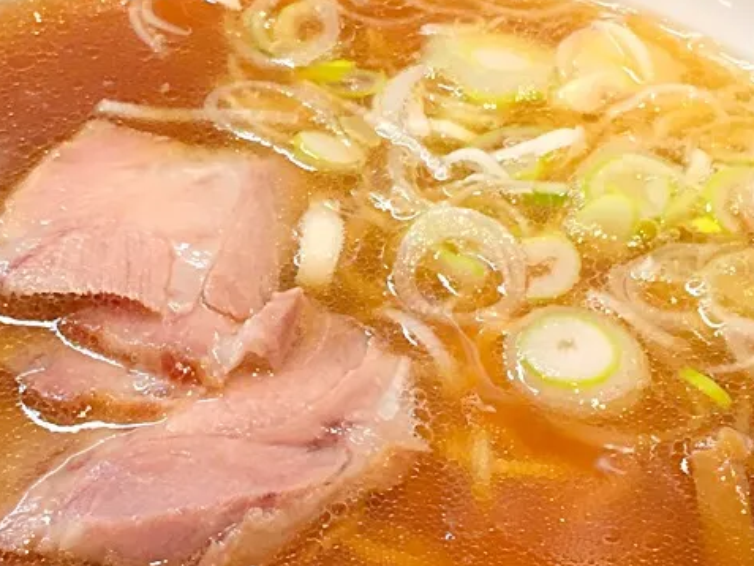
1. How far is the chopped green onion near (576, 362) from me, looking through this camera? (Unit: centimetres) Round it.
The depth is 30 centimetres.
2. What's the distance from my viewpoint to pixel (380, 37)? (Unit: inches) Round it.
Around 14 inches.
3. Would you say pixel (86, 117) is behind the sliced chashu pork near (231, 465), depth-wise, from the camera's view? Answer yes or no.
yes
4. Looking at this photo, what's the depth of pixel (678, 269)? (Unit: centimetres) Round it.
Roughly 32 centimetres.
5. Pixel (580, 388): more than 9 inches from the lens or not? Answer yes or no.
yes
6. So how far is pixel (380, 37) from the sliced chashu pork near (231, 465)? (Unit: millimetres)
Best guess: 104 millimetres.
